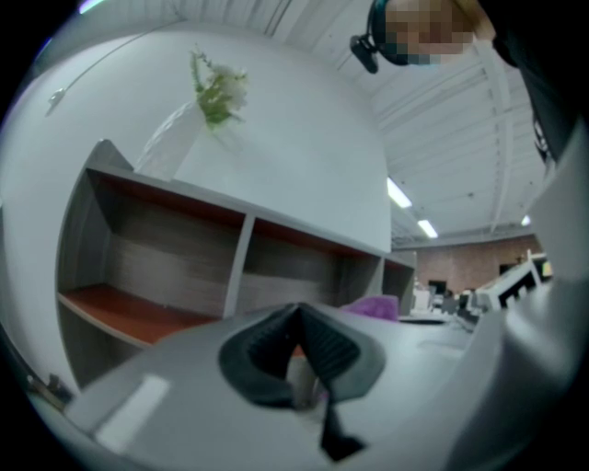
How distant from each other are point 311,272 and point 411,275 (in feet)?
1.26

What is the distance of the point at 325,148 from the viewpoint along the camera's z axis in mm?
465

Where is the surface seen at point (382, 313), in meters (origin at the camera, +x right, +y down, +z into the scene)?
(0.104, 0.094, 0.138)

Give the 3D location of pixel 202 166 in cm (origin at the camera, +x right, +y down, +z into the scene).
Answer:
(-22.0, -16.3, 27.3)

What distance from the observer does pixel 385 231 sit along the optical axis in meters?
0.58

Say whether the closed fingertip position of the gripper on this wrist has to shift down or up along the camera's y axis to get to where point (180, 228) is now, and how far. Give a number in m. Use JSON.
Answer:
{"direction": "up", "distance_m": 0.068}

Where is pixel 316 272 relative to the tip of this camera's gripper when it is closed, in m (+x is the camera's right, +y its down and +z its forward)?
(0.048, 0.050, 0.265)

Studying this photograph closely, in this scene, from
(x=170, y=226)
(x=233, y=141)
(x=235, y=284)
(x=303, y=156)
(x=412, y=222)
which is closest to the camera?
(x=235, y=284)

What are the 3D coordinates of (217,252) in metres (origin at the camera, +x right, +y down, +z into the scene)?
(-0.166, 0.036, 0.271)

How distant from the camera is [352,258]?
15.08 inches

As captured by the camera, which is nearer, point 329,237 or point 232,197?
point 329,237

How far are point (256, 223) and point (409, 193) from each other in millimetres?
3236

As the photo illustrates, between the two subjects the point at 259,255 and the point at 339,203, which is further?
the point at 339,203

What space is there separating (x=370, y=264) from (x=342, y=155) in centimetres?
44.8

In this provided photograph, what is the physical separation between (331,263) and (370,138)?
80.4 cm

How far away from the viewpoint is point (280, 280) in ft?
1.08

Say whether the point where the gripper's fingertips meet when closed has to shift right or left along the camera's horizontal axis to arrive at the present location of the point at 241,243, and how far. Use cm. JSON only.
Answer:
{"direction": "left", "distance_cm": 7.8}

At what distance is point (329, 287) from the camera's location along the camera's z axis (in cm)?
38.7

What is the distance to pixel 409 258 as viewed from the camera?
433 millimetres

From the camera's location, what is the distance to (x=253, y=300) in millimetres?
297

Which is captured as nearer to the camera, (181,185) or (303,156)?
(181,185)

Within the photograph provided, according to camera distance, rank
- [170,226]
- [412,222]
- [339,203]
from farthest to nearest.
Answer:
[412,222]
[339,203]
[170,226]

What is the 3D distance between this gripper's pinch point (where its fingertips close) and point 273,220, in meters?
0.12

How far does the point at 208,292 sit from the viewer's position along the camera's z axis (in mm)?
252

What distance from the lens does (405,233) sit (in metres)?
4.08

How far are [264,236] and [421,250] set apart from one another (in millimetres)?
6685

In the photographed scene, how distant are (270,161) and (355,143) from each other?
0.50 metres
